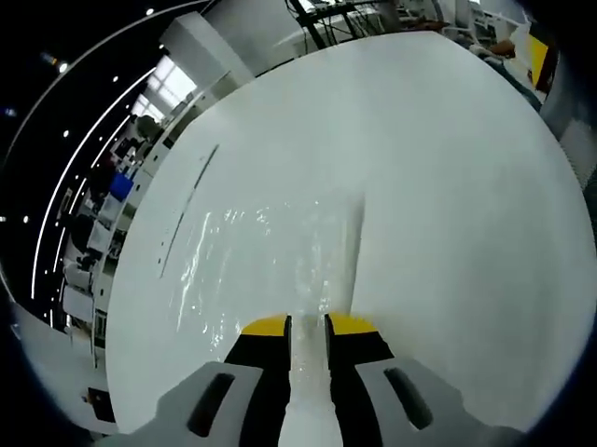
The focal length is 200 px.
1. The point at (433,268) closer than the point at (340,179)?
Yes.
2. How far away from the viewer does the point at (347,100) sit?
241 millimetres.
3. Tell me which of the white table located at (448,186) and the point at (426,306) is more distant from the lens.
The white table located at (448,186).
